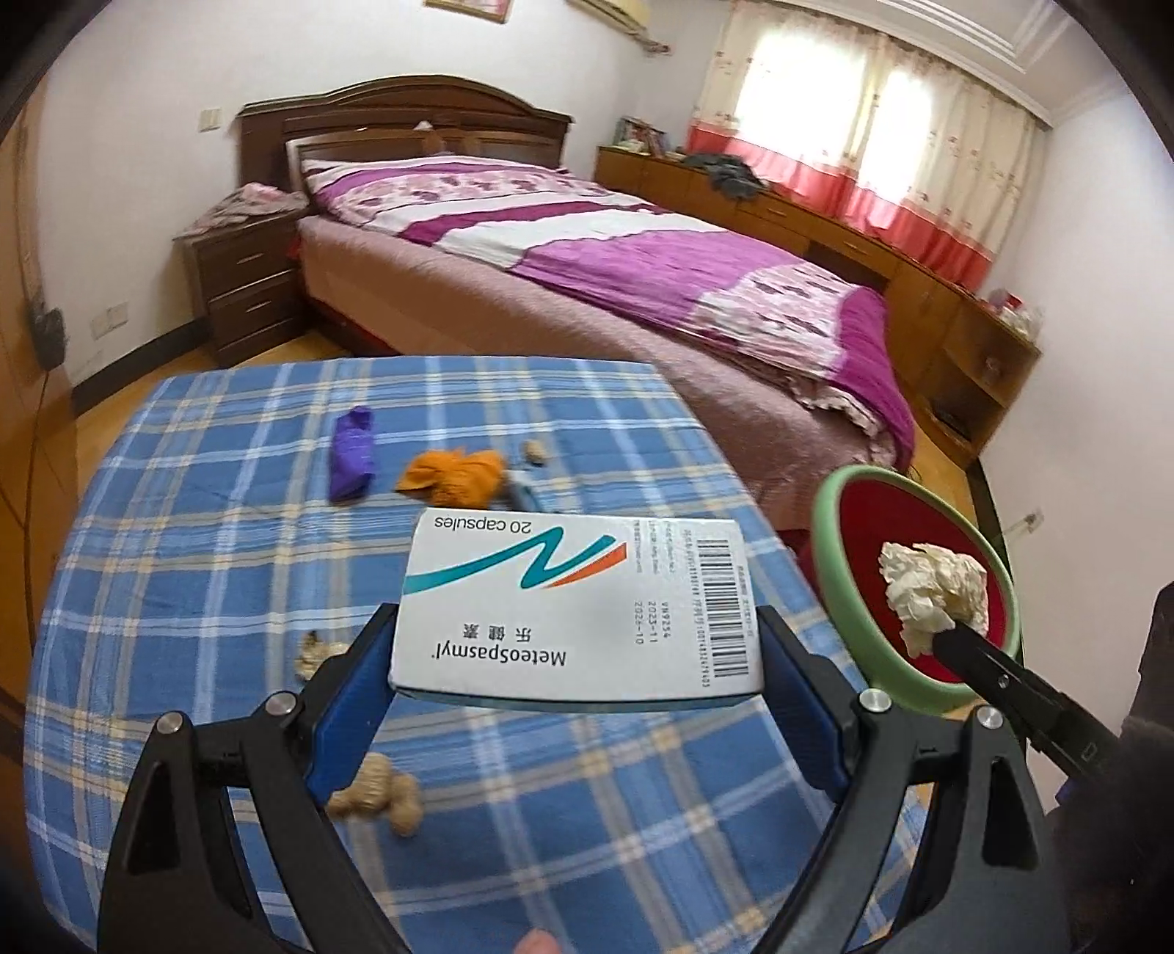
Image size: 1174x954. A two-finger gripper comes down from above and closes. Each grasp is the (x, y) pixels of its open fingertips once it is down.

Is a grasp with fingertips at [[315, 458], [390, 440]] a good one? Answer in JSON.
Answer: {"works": true}

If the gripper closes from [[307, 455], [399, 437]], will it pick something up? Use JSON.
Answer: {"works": true}

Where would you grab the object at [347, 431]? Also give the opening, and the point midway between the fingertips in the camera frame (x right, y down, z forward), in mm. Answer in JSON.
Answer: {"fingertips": [[318, 464], [388, 456]], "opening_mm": 53, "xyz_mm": [-162, -18, 290]}

